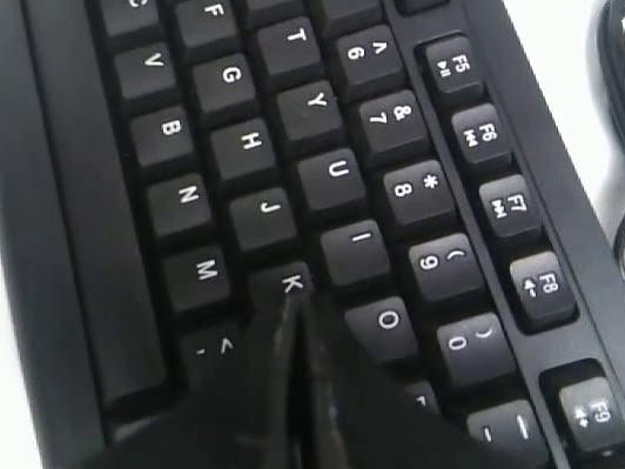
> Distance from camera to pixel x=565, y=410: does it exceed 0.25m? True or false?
False
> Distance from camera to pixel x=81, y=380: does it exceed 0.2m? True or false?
False
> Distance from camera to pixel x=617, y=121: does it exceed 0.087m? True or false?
True
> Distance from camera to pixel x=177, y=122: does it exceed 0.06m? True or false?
True
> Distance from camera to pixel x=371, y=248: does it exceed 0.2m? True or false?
False
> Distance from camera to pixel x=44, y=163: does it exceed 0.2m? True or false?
False
